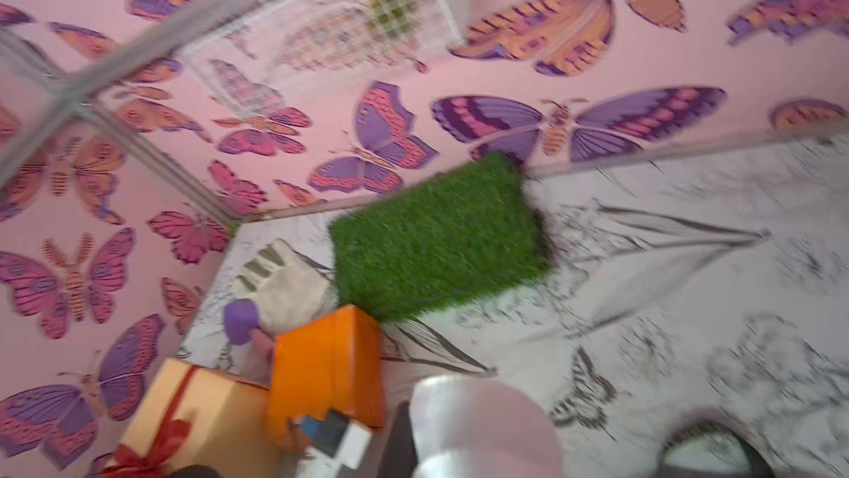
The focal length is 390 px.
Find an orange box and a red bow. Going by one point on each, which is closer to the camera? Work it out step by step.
Orange box: at (325, 355), depth ≈ 50.7 cm
Red bow: at (137, 470), depth ≈ 45.6 cm
Comparison: 45.6 < 50.7
Answer: red bow
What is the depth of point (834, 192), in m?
0.419
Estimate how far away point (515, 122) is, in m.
0.584
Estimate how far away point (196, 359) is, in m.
0.738
